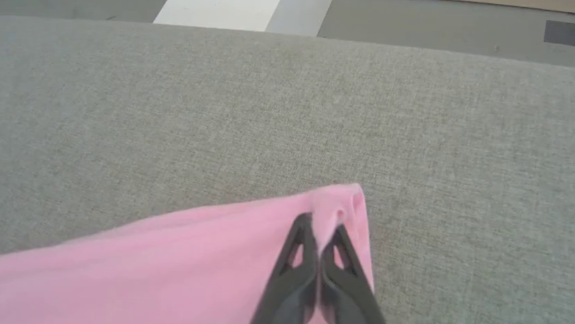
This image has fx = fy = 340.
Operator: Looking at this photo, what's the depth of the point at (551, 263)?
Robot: 120 mm or so.
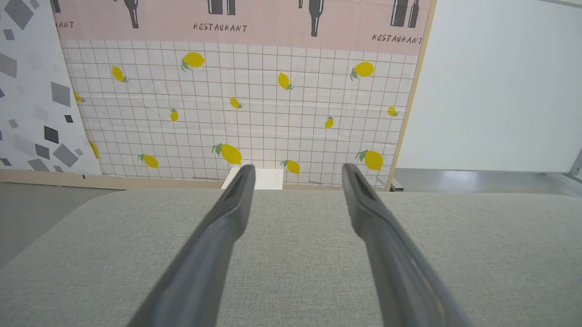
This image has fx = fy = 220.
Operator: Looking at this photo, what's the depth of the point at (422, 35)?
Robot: 728 mm or so.
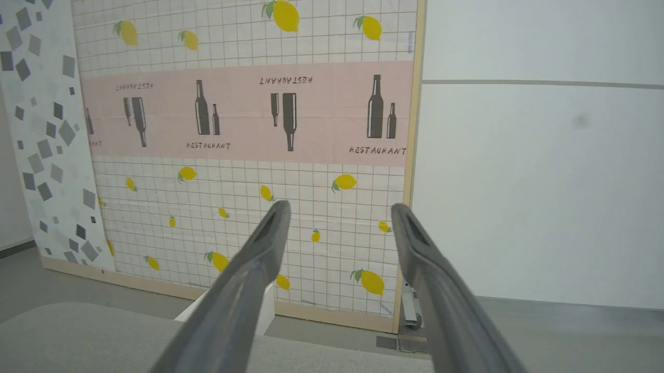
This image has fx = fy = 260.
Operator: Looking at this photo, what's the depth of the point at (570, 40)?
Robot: 768 mm or so.
